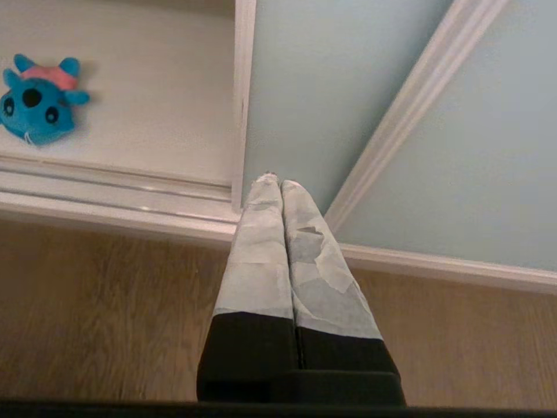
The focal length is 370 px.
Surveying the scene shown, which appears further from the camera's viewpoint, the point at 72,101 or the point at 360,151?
the point at 72,101

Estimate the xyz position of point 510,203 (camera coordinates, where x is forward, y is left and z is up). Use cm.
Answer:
(48.1, -28.0, 0.7)

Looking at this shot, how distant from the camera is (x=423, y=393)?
65.4cm

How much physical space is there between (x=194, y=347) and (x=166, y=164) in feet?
1.066

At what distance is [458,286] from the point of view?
737 mm

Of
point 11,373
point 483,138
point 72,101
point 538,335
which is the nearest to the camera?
point 483,138

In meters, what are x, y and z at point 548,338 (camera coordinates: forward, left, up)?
(0.728, -0.490, -0.236)

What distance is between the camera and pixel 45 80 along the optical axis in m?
0.614

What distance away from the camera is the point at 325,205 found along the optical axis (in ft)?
1.930

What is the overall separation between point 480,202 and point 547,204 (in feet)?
0.245

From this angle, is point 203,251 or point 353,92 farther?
point 203,251

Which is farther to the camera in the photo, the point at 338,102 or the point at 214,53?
the point at 214,53

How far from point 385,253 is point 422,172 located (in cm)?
24.7

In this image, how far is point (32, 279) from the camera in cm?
62.4

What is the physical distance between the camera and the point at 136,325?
621 millimetres

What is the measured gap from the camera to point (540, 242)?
57.4cm

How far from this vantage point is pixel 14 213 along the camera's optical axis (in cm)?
64.6

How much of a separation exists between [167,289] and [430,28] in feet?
1.807

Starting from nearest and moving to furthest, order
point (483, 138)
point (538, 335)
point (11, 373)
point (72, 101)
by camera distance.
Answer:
1. point (483, 138)
2. point (11, 373)
3. point (72, 101)
4. point (538, 335)

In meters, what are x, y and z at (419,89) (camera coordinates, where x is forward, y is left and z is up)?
(0.321, -0.115, 0.099)

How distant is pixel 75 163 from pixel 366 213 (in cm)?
50.8

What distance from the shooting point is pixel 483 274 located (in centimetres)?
68.1

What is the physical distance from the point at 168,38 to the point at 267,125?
19.36 inches
